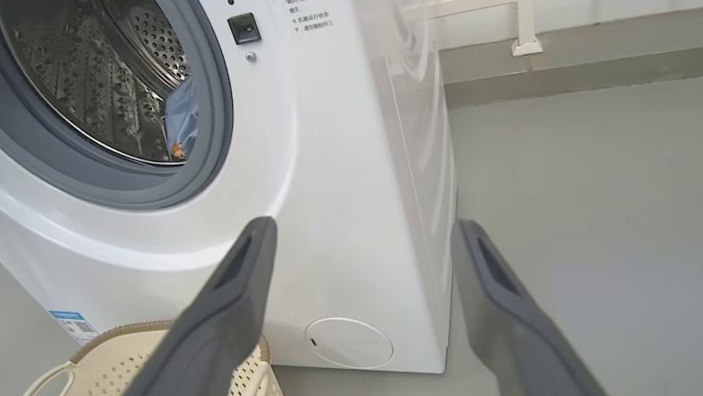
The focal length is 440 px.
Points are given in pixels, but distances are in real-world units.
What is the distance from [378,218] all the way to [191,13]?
0.242m

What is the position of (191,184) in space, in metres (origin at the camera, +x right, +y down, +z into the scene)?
(-0.169, -0.015, 0.467)

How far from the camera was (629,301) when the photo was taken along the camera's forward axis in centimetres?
58.1

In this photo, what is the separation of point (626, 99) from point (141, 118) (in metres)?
0.957

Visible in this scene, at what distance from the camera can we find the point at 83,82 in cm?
58.7

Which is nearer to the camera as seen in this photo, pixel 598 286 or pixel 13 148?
pixel 13 148

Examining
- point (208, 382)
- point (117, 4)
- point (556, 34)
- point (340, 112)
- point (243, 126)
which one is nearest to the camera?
point (208, 382)

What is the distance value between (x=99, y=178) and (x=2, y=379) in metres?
0.521

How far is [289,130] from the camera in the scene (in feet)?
1.270

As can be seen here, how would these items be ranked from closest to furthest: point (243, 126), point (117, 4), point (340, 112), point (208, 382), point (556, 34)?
point (208, 382)
point (340, 112)
point (243, 126)
point (117, 4)
point (556, 34)

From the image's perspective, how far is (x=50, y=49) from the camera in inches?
22.67

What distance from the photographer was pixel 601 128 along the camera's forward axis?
87.9cm

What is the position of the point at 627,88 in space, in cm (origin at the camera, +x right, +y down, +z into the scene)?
(62.7, -24.7, 96.0)

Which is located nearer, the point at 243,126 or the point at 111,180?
the point at 243,126

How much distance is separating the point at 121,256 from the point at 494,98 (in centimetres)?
87.2

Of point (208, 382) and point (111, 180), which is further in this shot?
point (111, 180)

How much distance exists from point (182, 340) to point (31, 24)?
66.5cm

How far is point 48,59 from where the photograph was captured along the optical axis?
0.563m

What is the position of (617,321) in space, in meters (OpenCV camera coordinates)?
(0.337, 0.156, 0.563)

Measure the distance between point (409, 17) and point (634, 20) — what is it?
0.934 meters

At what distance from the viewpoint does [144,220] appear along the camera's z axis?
0.525 meters

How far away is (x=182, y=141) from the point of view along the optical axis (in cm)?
53.8

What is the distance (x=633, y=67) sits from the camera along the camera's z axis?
0.939m
